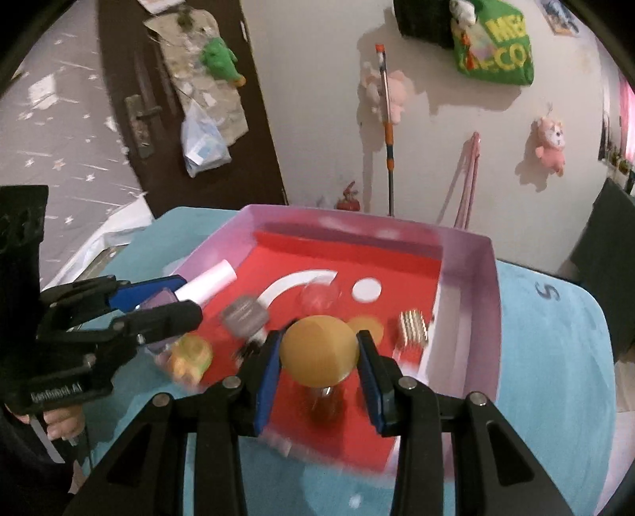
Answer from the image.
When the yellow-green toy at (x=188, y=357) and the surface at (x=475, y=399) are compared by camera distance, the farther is the yellow-green toy at (x=188, y=357).
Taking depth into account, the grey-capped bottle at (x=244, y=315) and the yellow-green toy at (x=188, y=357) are 7.6 cm apart.
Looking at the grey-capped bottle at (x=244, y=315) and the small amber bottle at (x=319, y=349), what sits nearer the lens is the small amber bottle.
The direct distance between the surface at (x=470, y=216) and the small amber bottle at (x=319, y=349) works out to 124.7 cm.
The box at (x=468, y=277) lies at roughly 24.3 cm from the camera.
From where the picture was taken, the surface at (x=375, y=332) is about 20.9 cm away.
